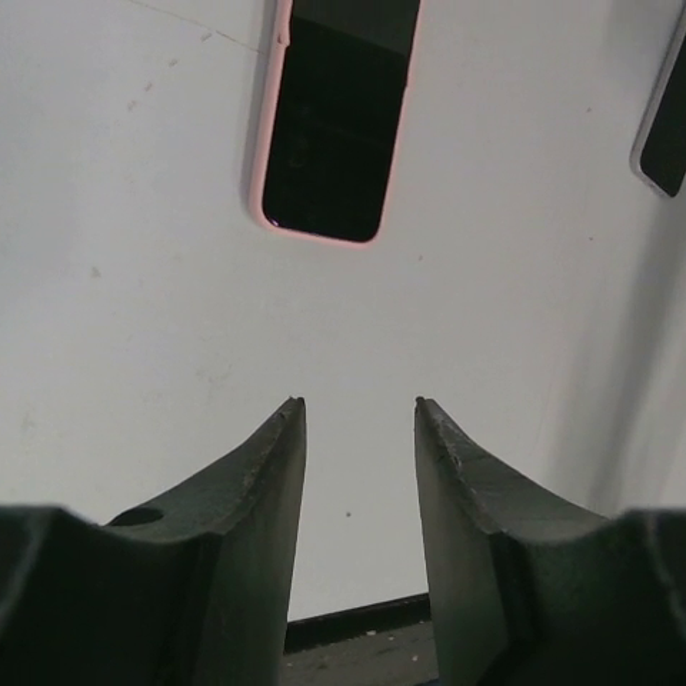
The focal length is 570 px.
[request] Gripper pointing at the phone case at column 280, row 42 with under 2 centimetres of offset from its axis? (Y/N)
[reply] N
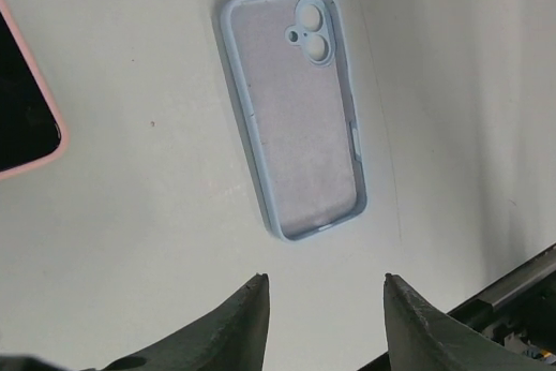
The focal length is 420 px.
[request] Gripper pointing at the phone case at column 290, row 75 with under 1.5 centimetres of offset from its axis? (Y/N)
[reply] N
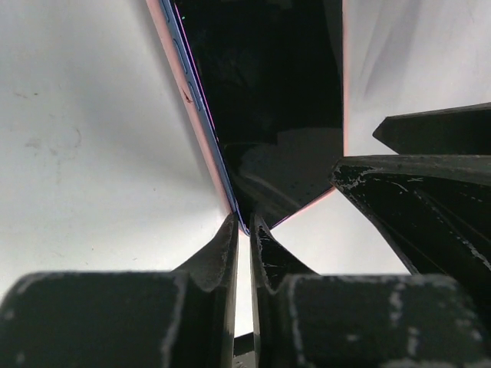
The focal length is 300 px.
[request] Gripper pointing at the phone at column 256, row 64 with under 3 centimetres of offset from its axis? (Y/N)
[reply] N
